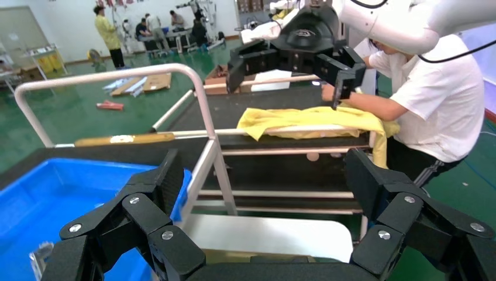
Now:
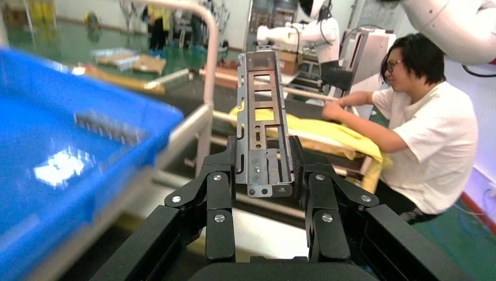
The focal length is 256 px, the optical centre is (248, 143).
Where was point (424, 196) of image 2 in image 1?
[442, 147]
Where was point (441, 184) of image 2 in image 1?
[457, 130]
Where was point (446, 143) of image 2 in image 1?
[448, 93]
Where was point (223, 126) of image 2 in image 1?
[234, 138]
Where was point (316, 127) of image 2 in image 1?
[318, 116]
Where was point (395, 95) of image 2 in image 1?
[389, 56]
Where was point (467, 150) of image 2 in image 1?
[472, 92]
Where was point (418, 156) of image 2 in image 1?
[421, 115]
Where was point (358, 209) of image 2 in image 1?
on the gripper
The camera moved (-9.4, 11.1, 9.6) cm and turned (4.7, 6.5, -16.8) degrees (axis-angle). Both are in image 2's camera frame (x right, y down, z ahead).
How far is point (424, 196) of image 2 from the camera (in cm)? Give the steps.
Same point in image 1: (442, 147)
Lens distortion: small
Without the rotation = (442, 147) rotated by (-4.7, -6.5, 16.8) degrees = (391, 215)
Shift in x = 391 - 424 = -33 px
Pixels from centre = 391 - 248 = 143 px
Depth = (focal length * move right - pixels from centre * move ahead) / shift = (256 * (-9.4) - 143 * 9.6) / (-33) = (-2406.4 - 1372.8) / (-33) = -3779.2 / (-33) = 114.5 cm
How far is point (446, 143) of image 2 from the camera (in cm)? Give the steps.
Same point in image 1: (448, 93)
Lens distortion: small
Without the rotation = (448, 93) rotated by (-4.7, -6.5, 16.8) degrees = (407, 168)
Shift in x = 407 - 446 = -39 px
Pixels from centre = 407 - 248 = 159 px
Depth = (focal length * move right - pixels from centre * move ahead) / shift = (256 * (-9.4) - 159 * 9.6) / (-39) = (-2406.4 - 1526.4) / (-39) = -3932.8 / (-39) = 100.8 cm
